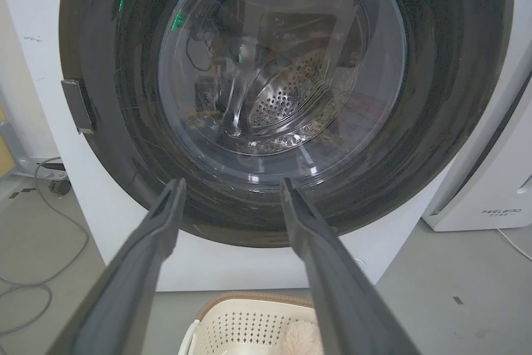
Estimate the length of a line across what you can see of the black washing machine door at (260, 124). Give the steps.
Real size ≈ 48.6 cm
Opposite edges: (75, 124), (477, 124)
Size in pixels = 477 − 75 = 402 px
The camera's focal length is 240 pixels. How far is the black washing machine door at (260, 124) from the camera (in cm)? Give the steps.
Distance = focal length × real size / size in pixels = 240 × 48.6 / 402 = 29.0 cm
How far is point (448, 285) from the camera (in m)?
0.60
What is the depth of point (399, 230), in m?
0.46
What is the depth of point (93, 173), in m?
0.36
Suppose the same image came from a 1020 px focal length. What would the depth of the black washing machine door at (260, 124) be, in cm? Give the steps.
Distance = focal length × real size / size in pixels = 1020 × 48.6 / 402 = 123.3 cm
